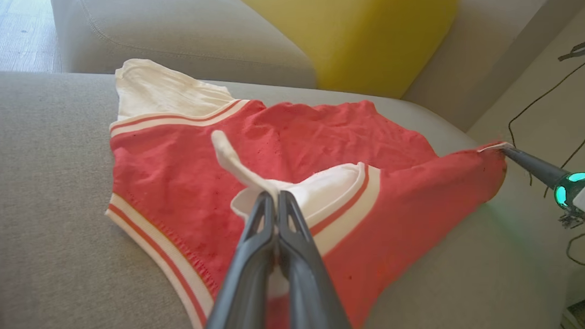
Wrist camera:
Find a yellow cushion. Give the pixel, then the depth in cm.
338,25, 75 centimetres
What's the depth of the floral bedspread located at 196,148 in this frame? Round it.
I don't see any floral bedspread in this image.
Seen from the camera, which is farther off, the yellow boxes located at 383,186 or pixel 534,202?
I can't spot any yellow boxes.
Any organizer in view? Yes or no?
no
